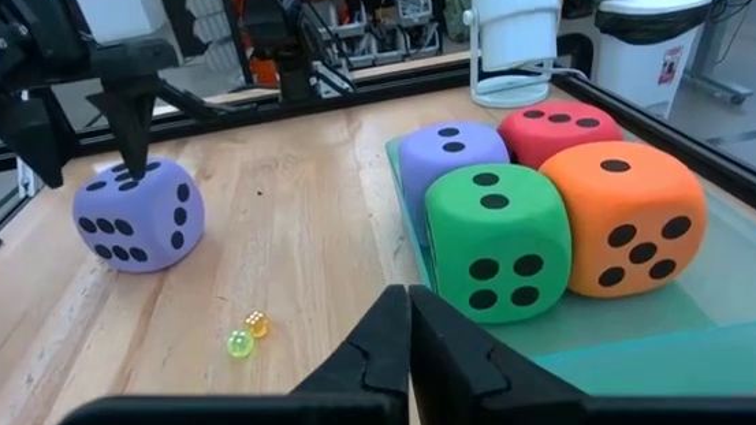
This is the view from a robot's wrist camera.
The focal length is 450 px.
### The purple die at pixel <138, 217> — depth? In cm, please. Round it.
36 cm from the camera.

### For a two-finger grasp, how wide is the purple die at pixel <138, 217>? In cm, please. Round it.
About 10 cm, judging by the image.

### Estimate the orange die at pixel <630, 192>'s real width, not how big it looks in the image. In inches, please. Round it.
Around 3 in across.

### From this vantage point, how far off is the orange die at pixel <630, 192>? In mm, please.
Depth: 254 mm.

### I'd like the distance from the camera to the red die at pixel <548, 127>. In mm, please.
Roughly 334 mm.

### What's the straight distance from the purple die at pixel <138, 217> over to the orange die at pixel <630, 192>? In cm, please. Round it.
Estimated: 35 cm.

